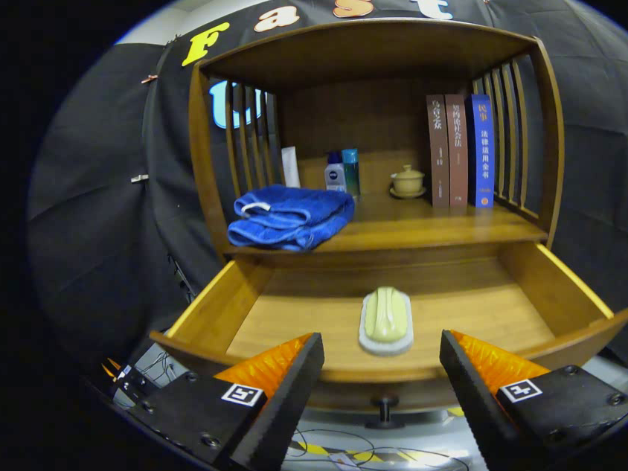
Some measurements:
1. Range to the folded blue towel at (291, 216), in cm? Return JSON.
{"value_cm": 38.4}
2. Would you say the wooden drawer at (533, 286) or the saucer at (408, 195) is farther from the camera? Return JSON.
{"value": "saucer"}
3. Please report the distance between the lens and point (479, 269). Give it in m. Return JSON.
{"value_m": 0.378}
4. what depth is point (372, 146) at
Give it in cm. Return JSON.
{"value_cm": 57.9}
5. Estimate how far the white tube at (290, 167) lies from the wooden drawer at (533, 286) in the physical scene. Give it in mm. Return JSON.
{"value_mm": 588}
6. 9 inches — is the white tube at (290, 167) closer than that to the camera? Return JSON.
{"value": false}
